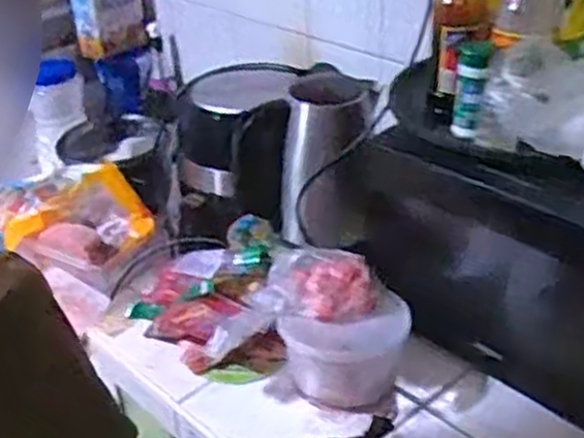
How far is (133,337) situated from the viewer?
41.21 inches

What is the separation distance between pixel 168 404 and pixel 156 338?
0.350ft

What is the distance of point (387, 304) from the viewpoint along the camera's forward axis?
0.928 meters

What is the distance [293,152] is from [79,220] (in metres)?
0.488

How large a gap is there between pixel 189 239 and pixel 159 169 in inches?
6.64

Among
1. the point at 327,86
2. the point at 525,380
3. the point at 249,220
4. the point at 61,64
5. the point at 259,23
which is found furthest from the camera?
the point at 61,64

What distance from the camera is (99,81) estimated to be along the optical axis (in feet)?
5.740

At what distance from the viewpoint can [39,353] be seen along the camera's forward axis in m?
0.561

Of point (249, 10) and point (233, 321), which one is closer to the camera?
point (233, 321)

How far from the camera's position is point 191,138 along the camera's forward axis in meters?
1.415

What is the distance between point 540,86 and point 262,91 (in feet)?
2.288

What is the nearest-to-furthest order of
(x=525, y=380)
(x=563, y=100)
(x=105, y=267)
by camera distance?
(x=563, y=100)
(x=525, y=380)
(x=105, y=267)

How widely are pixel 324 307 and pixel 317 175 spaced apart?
0.257 metres

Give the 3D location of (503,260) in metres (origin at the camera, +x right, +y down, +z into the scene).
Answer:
(0.261, 0.052, 1.038)

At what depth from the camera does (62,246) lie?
1353mm

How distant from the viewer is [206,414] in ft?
3.141

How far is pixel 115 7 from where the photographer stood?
66.76 inches

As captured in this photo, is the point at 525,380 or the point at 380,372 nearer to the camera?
the point at 380,372

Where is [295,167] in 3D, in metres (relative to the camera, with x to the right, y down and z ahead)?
(0.003, -0.072, 1.140)

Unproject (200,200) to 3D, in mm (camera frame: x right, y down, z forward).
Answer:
(-154, -30, 1339)

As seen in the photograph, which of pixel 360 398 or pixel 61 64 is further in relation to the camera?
pixel 61 64

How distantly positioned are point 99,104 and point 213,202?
1.657 feet

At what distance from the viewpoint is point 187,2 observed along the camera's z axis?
169.2 cm
